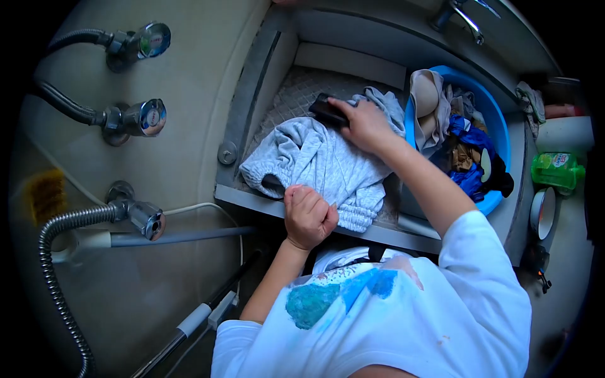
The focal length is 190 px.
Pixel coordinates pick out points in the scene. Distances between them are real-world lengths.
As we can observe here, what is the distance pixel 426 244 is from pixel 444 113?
11.93 inches

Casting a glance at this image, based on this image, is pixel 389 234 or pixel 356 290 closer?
pixel 356 290

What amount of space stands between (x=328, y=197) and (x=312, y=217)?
5.8 cm

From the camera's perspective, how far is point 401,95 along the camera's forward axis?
1.510ft

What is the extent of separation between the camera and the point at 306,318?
0.672 ft

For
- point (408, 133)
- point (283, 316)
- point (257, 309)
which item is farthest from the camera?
point (408, 133)

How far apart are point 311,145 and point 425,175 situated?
20.3 cm

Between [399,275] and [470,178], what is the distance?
1.152 ft

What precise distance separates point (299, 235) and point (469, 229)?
0.861ft

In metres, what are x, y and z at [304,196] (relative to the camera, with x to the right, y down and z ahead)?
(-0.001, 0.002, 0.304)

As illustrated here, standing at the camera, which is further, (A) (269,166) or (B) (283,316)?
(A) (269,166)

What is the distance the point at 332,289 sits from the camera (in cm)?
24.4

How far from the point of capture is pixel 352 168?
0.35m

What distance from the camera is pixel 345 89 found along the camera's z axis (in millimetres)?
448

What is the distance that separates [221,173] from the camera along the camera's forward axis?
37.2 centimetres

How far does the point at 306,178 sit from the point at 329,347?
10.19 inches

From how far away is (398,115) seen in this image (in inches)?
14.65

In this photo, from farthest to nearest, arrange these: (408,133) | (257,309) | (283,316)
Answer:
1. (408,133)
2. (257,309)
3. (283,316)

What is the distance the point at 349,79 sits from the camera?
46.3cm

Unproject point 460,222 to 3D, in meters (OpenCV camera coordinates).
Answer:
(0.223, 0.039, 0.211)

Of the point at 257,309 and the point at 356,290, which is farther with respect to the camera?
the point at 257,309

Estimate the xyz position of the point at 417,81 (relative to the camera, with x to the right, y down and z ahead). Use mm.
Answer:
(219, -222, 285)

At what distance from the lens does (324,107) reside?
0.37m
